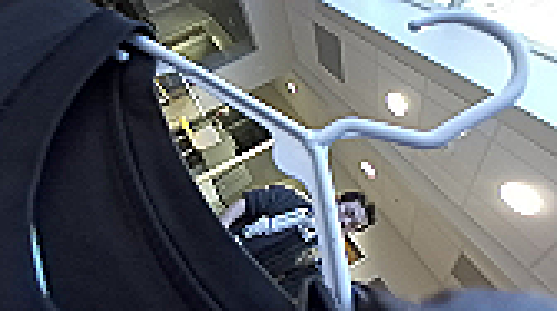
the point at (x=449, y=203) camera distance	2.67 meters
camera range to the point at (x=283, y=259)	1.28 meters
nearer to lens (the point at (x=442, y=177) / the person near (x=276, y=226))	The person near (x=276, y=226)
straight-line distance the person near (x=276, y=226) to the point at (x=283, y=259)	0.18 meters
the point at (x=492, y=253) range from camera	2.33 meters
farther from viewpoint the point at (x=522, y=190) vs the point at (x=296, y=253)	The point at (x=522, y=190)
